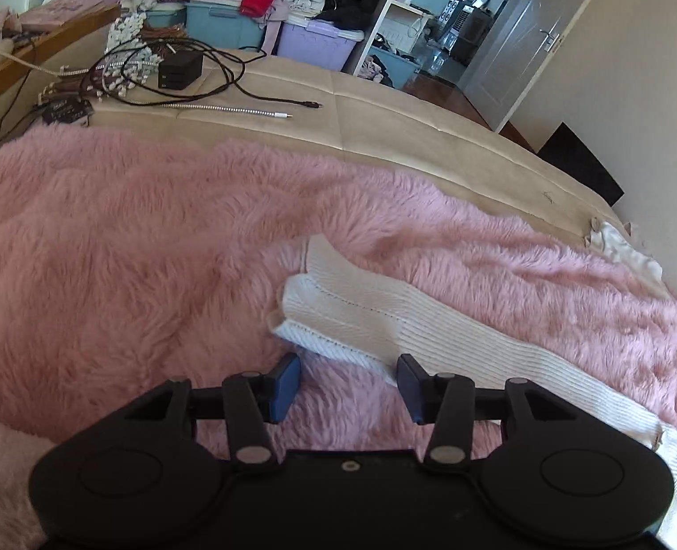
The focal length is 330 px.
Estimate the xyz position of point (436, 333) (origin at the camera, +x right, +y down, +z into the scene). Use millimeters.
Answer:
(62, 37, 199)

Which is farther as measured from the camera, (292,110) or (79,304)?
(292,110)

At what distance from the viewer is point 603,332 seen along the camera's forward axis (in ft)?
0.863

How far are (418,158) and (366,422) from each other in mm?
382

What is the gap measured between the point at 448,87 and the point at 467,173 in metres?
2.977

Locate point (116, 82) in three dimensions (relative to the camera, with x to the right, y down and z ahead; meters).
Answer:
(-0.300, -0.257, 0.311)

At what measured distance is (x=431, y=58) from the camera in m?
3.472

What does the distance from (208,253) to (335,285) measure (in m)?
0.077

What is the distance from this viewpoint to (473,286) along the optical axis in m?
0.247

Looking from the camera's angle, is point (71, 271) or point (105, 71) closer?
point (71, 271)

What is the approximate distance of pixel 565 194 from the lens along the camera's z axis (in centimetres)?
62.7

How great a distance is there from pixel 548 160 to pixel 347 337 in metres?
2.295

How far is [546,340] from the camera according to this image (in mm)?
233

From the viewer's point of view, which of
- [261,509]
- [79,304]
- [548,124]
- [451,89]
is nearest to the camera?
[261,509]

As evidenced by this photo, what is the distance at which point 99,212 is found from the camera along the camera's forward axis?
0.572 feet

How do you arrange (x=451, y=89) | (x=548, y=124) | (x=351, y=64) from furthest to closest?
(x=451, y=89) → (x=548, y=124) → (x=351, y=64)

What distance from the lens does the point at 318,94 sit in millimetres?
459

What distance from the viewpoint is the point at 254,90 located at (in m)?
0.409

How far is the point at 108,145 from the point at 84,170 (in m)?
0.038

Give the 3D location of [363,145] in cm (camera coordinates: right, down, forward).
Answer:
(3.2, -16.8, 40.3)

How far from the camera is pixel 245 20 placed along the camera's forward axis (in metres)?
1.001

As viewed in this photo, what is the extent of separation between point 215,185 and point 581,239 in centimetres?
63.2
